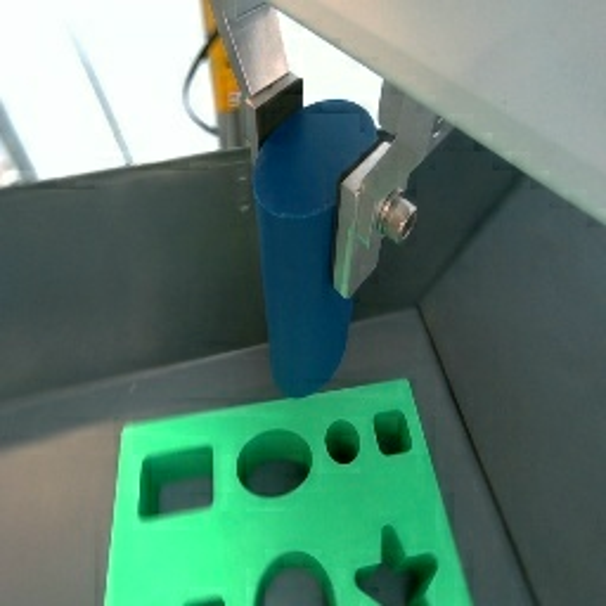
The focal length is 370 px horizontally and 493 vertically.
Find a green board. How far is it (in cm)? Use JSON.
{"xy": [342, 488], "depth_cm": 26.6}
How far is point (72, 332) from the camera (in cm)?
32.4
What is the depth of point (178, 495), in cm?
30.5
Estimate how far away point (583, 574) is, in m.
0.259
